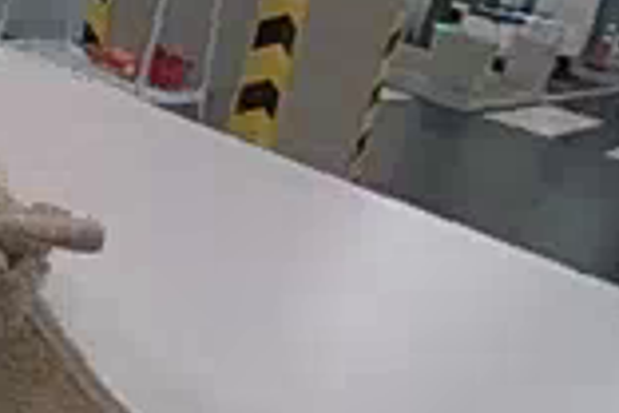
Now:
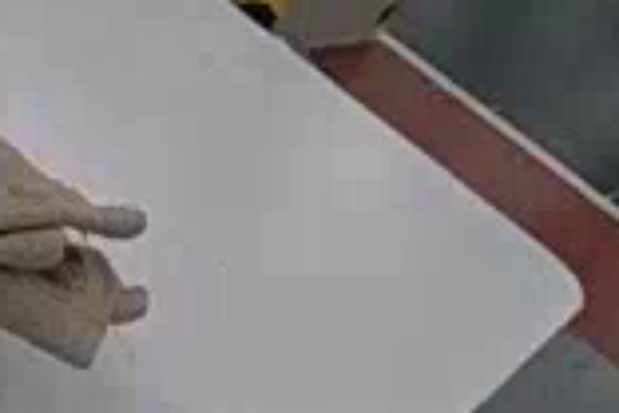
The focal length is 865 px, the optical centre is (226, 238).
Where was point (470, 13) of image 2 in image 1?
[416, 180]
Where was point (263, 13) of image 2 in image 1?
hidden
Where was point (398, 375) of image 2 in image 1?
out of view
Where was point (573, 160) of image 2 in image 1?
hidden
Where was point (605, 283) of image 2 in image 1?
out of view
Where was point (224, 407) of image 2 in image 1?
out of view
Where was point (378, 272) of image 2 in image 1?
out of view
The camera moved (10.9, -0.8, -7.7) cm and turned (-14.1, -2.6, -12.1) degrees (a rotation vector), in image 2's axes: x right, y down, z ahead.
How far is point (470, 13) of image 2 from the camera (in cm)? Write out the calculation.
In image 1: (416, 180)
Lens distortion: small
With the camera's turn undone = (416, 180) rotated by (14.1, 2.6, 12.1) degrees = (498, 7)
Shift in x = 498 − 470 = 28 px
Pixels from centre = 498 − 226 = 272 px
Depth = (focal length × move right − pixels from centre × move ahead) ÷ shift = (865 × 10.9 − 272 × (-7.7)) ÷ 28 = (9428.5 − (-2094.4)) ÷ 28 = 11522.9 ÷ 28 = 411.5 cm
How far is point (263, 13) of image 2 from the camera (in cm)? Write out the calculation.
In image 1: hidden, so can't triangulate
Depth ≈ 261.7 cm
